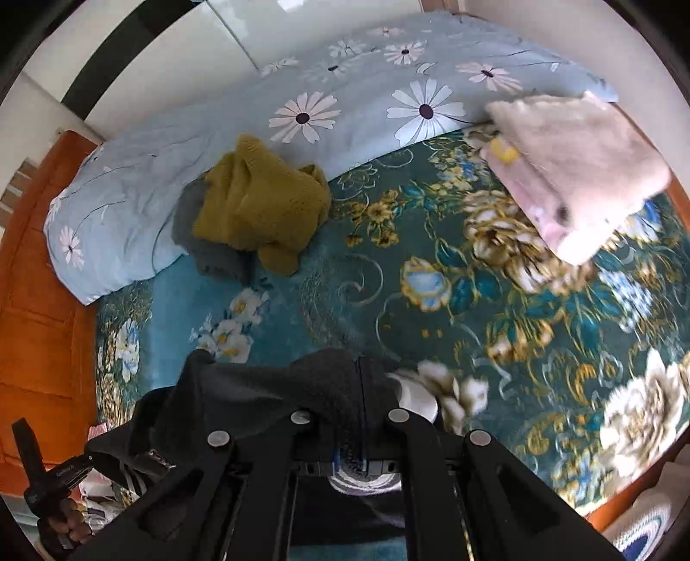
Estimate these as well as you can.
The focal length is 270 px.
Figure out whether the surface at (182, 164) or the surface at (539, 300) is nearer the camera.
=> the surface at (539, 300)
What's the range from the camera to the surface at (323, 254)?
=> 46.1 centimetres
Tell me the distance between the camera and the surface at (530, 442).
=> 24.7 centimetres
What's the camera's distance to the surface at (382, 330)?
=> 38.2 centimetres
